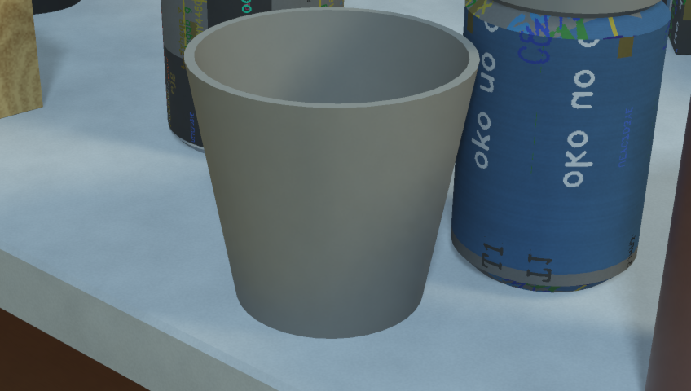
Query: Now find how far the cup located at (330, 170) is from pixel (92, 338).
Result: 120 mm.
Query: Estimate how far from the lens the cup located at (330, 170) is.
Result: 325 mm.
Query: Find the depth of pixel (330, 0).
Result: 460 mm.
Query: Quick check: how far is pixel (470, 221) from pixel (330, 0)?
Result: 122 mm.
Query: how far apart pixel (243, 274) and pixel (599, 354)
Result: 111 mm.
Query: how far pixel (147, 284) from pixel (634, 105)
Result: 166 mm.
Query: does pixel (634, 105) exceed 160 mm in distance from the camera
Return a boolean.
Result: True
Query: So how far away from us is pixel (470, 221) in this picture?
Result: 387 mm.
